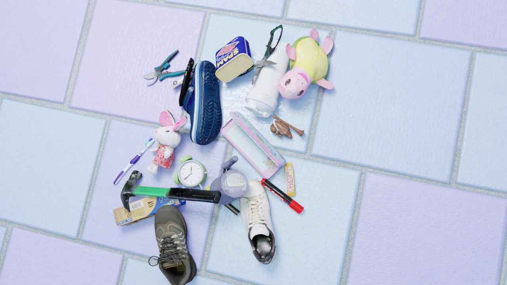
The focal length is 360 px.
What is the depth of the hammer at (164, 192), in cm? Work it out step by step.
Edge pixels: (121, 200), (220, 191)
Physical span parallel to the image plane ≈ 27.8 cm
Span in pixels = √((220 - 121)² + (200 - 191)²) = 99 px
Depth = focal length × physical span / span in pixels = 360 × 27.8 / 99 = 101.1 cm
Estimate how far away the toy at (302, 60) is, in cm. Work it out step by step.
Edge pixels: (328, 36), (283, 97)
Physical span parallel to the image plane ≈ 21.9 cm
Span in pixels = √((328 - 283)² + (97 - 36)²) = 76 px
Depth = focal length × physical span / span in pixels = 360 × 21.9 / 76 = 103.7 cm
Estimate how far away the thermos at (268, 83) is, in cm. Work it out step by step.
Edge pixels: (287, 43), (248, 110)
Physical span parallel to the image plane ≈ 22.6 cm
Span in pixels = √((287 - 248)² + (110 - 43)²) = 78 px
Depth = focal length × physical span / span in pixels = 360 × 22.6 / 78 = 104.3 cm
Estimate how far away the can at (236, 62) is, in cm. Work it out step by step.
Edge pixels: (215, 74), (250, 50)
Physical span parallel to the image plane ≈ 12.4 cm
Span in pixels = √((250 - 215)² + (74 - 50)²) = 42 px
Depth = focal length × physical span / span in pixels = 360 × 12.4 / 42 = 106.3 cm
